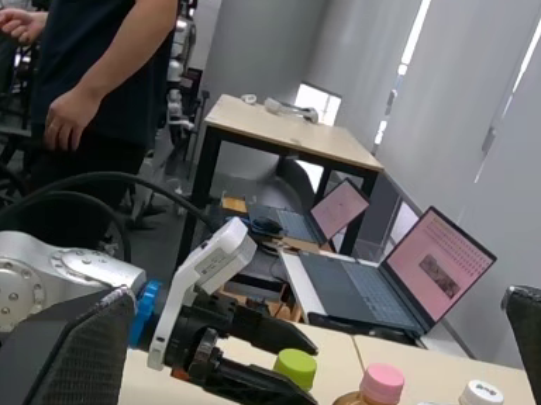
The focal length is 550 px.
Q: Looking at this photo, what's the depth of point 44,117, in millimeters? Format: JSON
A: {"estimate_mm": 1151}
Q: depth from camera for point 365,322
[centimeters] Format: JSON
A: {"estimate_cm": 102.0}
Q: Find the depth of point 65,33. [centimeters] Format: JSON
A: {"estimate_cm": 111.1}
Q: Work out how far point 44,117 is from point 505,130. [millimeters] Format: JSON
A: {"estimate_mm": 1032}
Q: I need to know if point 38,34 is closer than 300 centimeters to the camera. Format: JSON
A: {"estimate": true}
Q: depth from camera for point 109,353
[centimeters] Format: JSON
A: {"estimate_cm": 8.7}
